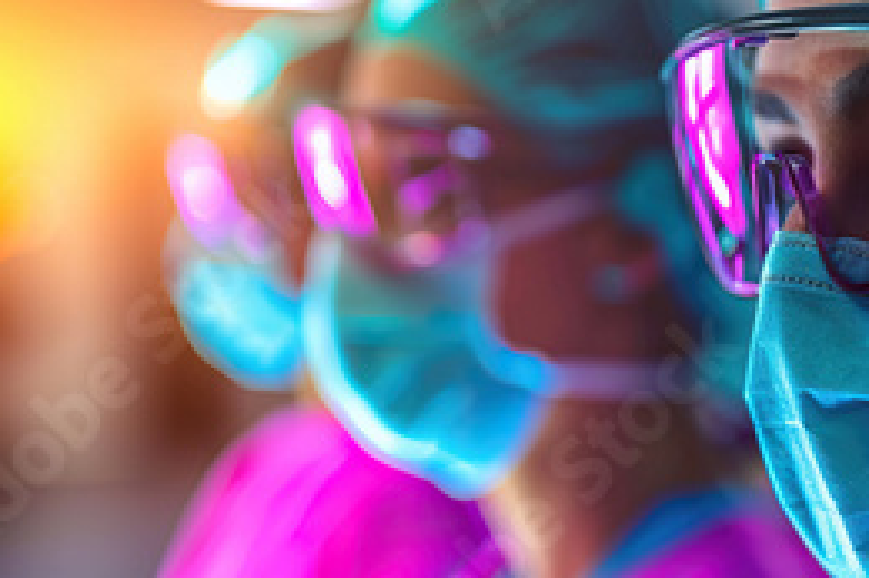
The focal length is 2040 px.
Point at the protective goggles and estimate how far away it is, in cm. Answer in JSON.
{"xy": [396, 175], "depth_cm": 85.6}
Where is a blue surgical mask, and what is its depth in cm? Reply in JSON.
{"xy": [442, 352], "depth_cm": 85.8}
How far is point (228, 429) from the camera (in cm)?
114.2
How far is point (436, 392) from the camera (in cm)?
86.3
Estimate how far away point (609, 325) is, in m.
0.81
